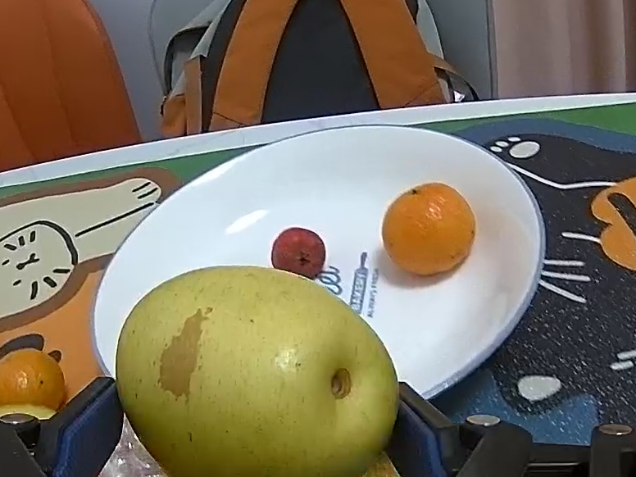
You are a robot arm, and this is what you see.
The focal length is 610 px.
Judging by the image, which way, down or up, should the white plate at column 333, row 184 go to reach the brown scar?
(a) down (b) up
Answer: a
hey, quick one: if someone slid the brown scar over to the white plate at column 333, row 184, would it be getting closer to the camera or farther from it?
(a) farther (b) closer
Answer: a
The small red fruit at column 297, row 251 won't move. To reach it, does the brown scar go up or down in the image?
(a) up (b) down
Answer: a
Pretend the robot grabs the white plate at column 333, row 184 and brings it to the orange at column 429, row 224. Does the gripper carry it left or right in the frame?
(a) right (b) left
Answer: a
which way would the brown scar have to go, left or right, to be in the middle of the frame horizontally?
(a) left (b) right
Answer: b
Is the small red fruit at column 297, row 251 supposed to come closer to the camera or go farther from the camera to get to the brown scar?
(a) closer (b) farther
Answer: a
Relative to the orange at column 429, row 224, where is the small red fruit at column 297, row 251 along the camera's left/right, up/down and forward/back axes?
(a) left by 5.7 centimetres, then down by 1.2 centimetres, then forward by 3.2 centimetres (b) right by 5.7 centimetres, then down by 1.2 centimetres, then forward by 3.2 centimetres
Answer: a
